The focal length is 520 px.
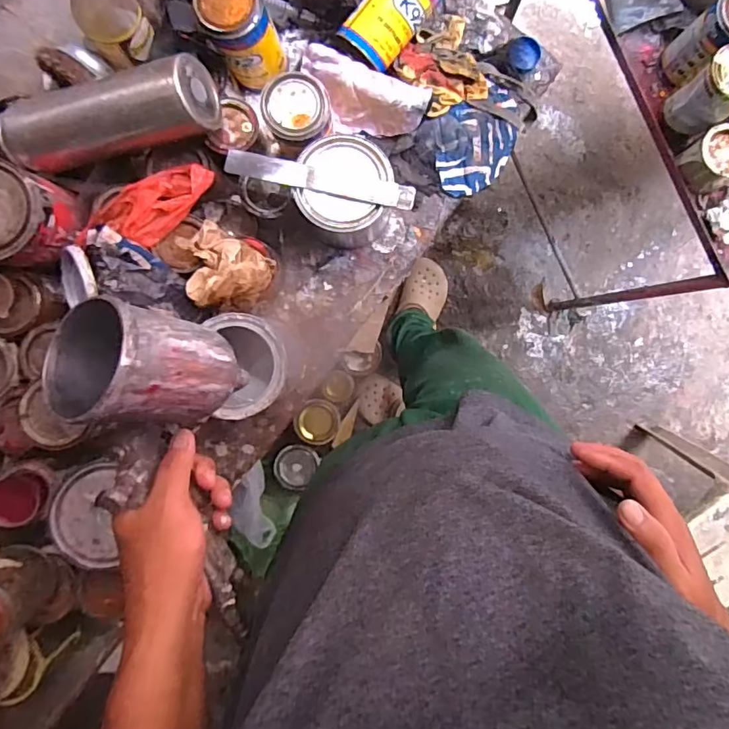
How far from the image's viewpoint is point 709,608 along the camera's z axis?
0.350m

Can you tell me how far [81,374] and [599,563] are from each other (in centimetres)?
35.0

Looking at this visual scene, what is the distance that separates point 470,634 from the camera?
281 mm

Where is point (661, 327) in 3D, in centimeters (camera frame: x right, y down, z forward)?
(82.8, -10.7, 137.1)

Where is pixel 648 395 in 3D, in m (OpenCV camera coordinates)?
(0.783, 0.078, 1.385)

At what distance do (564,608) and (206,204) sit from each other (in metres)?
0.562

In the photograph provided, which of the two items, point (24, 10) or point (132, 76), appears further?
point (24, 10)

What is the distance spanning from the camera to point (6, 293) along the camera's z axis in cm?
59.4

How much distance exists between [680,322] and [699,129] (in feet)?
2.946

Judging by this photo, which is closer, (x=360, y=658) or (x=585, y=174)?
(x=360, y=658)

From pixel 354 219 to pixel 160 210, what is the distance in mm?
217

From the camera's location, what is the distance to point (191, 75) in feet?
1.719

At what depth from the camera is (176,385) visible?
1.229ft

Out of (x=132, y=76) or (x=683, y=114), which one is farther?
(x=683, y=114)

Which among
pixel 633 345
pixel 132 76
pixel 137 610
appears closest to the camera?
pixel 137 610

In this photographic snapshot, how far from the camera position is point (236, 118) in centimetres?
58.5

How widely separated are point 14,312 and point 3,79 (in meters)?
0.305

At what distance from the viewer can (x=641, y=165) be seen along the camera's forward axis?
4.385ft

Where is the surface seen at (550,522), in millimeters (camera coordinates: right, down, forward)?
(111, 90, 314)

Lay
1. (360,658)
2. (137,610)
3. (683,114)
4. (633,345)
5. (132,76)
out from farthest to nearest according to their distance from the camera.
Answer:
(633,345), (683,114), (132,76), (137,610), (360,658)

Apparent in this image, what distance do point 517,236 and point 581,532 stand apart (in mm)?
1202

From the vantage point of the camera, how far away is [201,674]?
418 mm

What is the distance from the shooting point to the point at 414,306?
1337 mm
